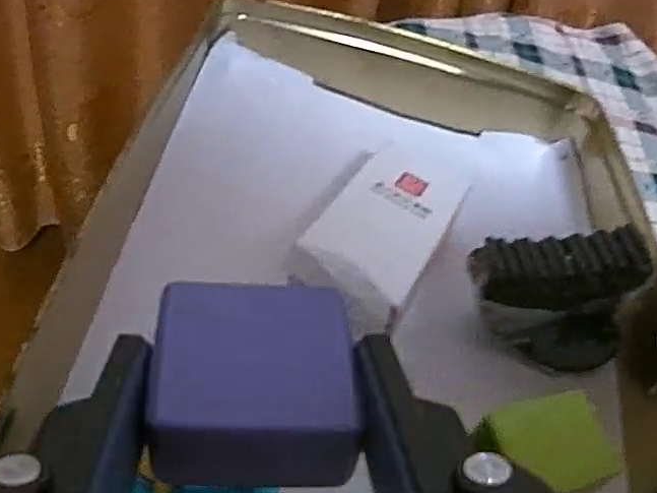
Input: In the OpenGL convention, where the camera looks down the negative z axis, which object has the more negative z value, the green block located at column 553, row 439 or the purple cube located at column 255, row 397?
Output: the green block
Input: With x increasing rightward in the image, would sorting the list [the green block located at column 553, row 439, the purple cube located at column 255, row 397] by descending x leave it unchanged?
Output: yes
Input: Would a robot be mistaken if it reported that the green block located at column 553, row 439 appears left of the purple cube located at column 255, row 397 in the camera image?
Output: yes
